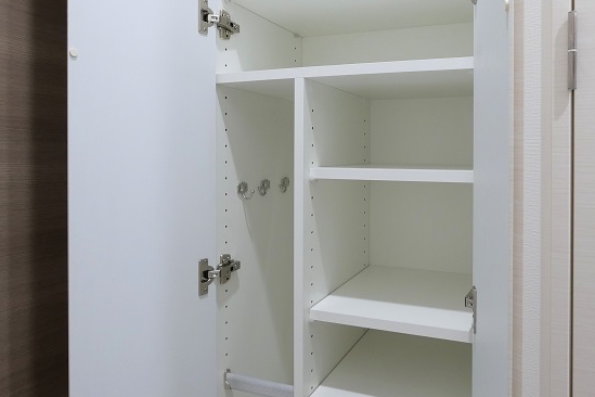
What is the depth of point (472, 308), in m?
0.66
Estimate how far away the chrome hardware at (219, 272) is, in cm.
83.4
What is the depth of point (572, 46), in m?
0.59
